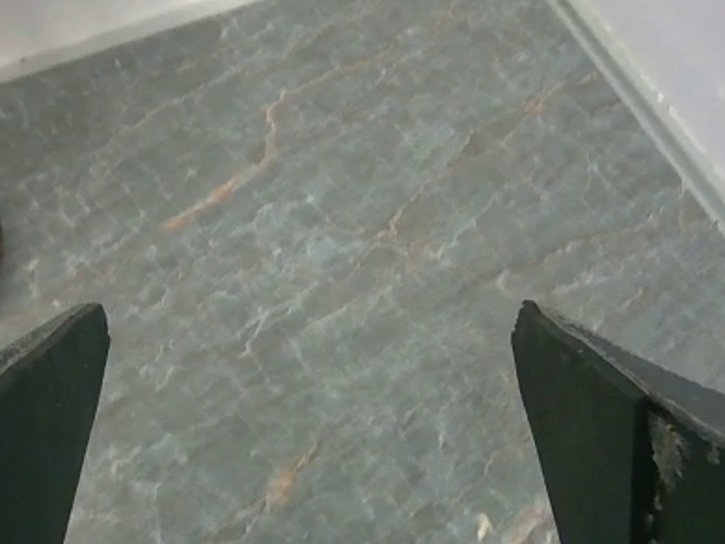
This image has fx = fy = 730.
What depth does the camera see pixel column 718, row 60 at?
=> Estimated at 41.2 centimeters.
Please report the distance between the lens and pixel column 530, row 220.
=> Looks like 41.6 centimeters.
How far is pixel column 302, row 395 from where the picture was taken?
=> 37.6 centimeters or so.
Estimate the camera's range to pixel column 500, row 155.
=> Pixel column 500, row 155 sits about 43.9 centimeters away.
Could you estimate how far pixel column 397, row 163 is from the camera?
=> 44.0 centimeters or so.
What is the distance between pixel column 500, row 155 and pixel column 302, row 395, measured point to point?
=> I'd say 18.5 centimeters.
Can you tell if pixel column 481, row 237 is more than 65 centimeters away from the camera?
=> no
Pixel column 422, row 151 closer than 90 centimeters to the lens?
=> yes
